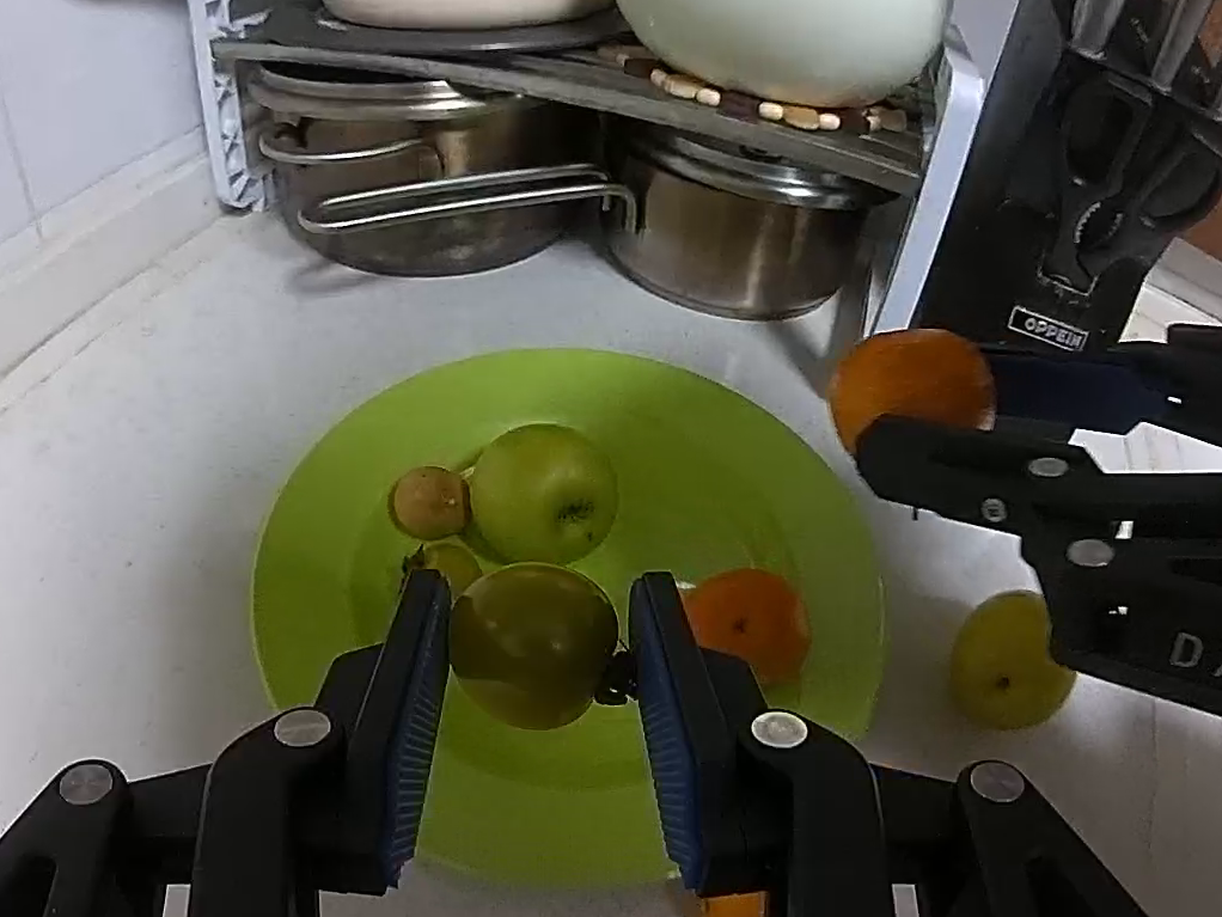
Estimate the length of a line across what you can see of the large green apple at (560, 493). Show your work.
Actual span ≈ 4.8 cm
Edge pixels: (470, 493), (616, 493)
Apparent span = 616 - 470 = 146 px
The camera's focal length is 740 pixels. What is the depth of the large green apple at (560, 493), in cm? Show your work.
Distance from the camera = focal length * actual span / apparent span = 740 * 4.8 / 146 = 24.3 cm
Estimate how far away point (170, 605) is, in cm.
24.2
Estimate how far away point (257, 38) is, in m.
0.34
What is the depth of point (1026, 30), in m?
0.25
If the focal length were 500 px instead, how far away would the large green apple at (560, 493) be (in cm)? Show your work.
Distance from the camera = focal length * actual span / apparent span = 500 * 4.8 / 146 = 16.4 cm
